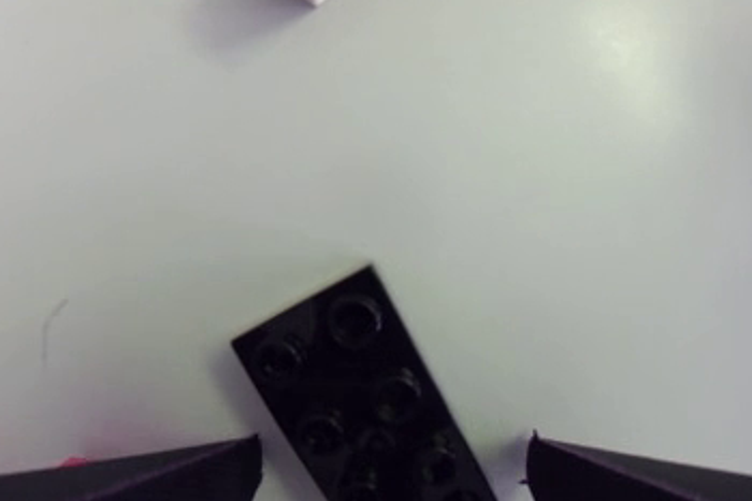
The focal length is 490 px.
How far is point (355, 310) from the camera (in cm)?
10.5
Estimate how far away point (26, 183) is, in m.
0.10
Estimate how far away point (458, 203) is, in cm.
10.4
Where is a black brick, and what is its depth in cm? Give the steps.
Position in the image: (372, 411)
Endpoints: (304, 466), (438, 394)
Span in pixels = sqrt((438 - 304)**2 + (466 - 394)**2) = 152 px
True span ~ 3.5 cm
Distance from the camera = focal length * true span / span in pixels = 490 * 3.5 / 152 = 11.3 cm
